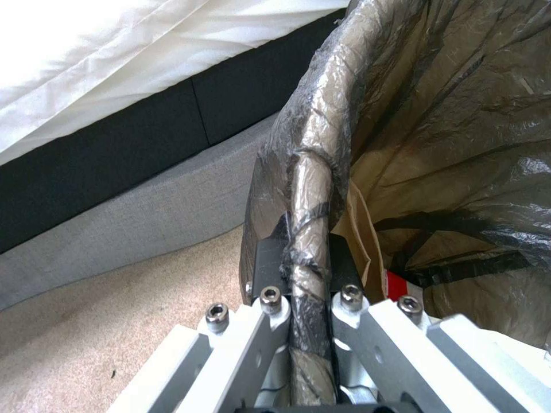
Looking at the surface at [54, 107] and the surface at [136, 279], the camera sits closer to the surface at [54, 107].
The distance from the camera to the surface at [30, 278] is 671 mm.
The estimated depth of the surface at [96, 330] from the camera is 630 mm.
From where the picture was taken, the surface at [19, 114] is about 422 mm away.
